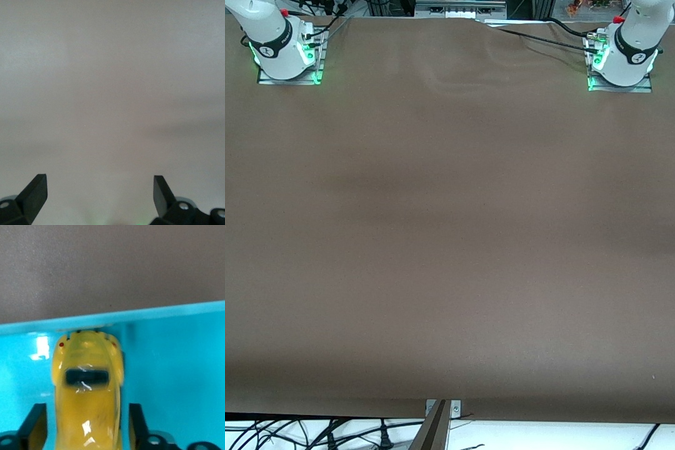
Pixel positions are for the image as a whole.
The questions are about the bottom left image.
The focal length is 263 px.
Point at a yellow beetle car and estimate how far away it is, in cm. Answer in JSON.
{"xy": [87, 406], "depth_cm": 13.7}
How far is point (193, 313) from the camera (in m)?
0.192
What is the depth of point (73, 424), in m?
0.136
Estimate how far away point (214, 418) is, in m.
0.212
